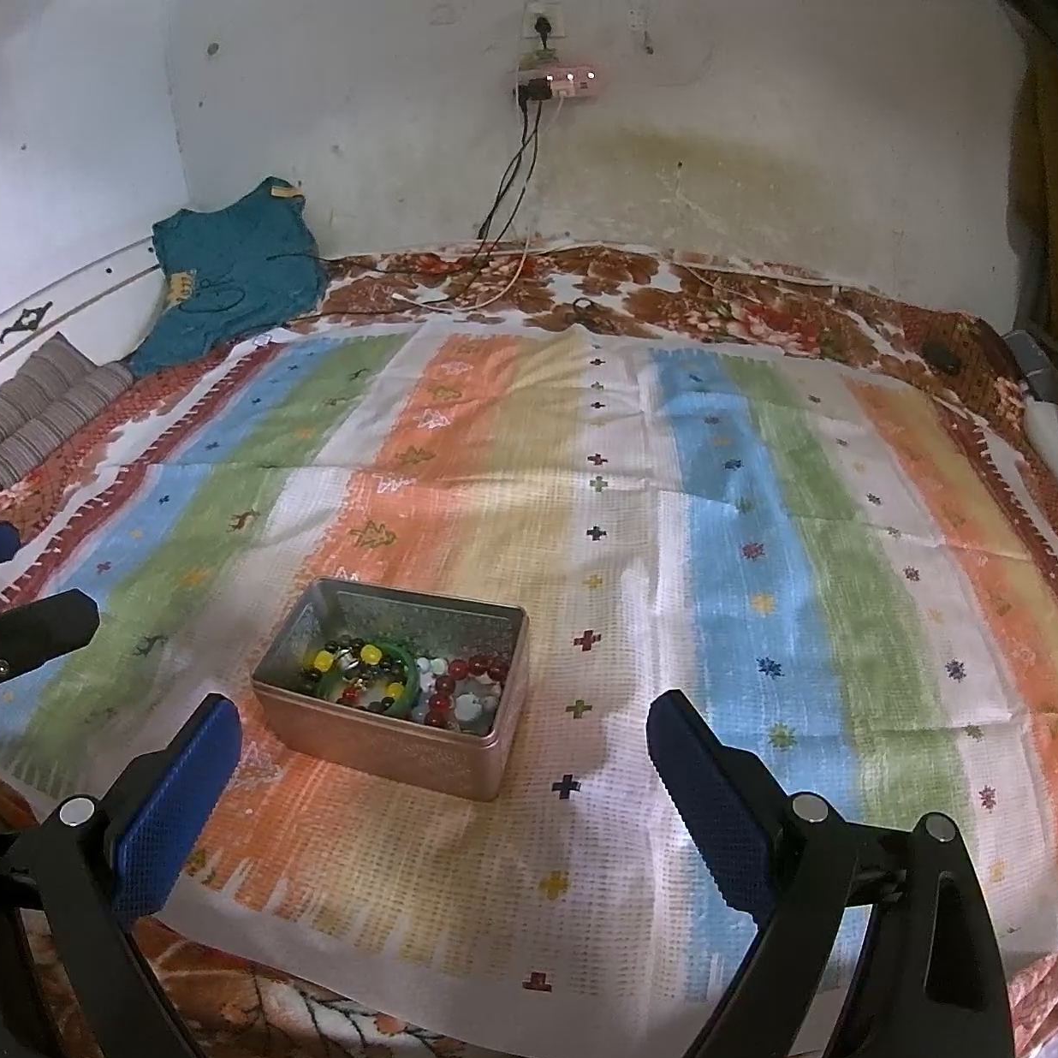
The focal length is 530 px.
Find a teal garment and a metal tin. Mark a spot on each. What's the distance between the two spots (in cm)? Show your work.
Teal garment: at (251, 260), depth ≈ 96.1 cm
Metal tin: at (436, 758), depth ≈ 25.5 cm
Offset in the image plane ≈ 87.4 cm
Depth offset = 96.1 - 25.5 = 70.6 cm
Straight-line distance = √(offset in the image plane² + depth offset²) = √(87.4² + 70.6²) = 112.4 cm
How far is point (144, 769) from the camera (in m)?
0.079
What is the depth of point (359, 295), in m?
0.953
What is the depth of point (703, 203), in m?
0.801
